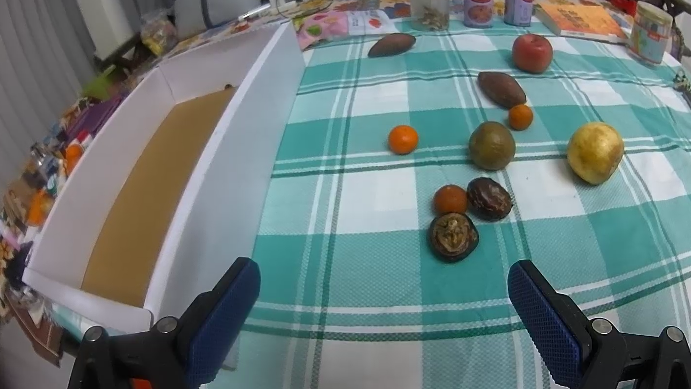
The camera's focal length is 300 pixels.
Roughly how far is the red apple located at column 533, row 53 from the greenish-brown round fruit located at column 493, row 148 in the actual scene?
I'd say 23.0 cm.
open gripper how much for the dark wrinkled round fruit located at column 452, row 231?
My estimate is 4.0 cm.
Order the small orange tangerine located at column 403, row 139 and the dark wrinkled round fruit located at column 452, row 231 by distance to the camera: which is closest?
The dark wrinkled round fruit, by the look of it.
